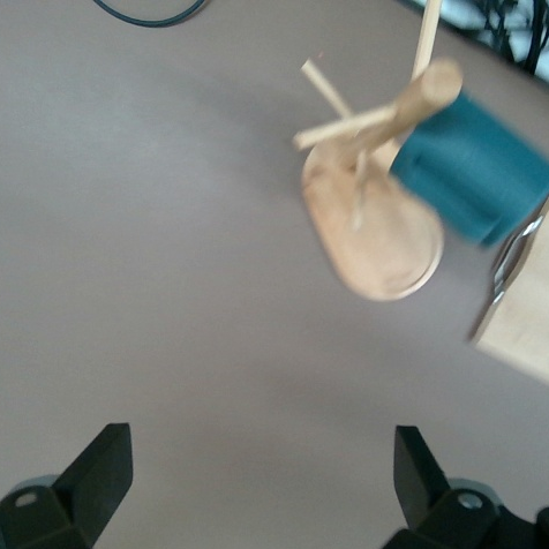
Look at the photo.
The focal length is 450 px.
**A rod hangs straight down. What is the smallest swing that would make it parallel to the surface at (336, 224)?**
89°

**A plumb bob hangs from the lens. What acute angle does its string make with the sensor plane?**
84°

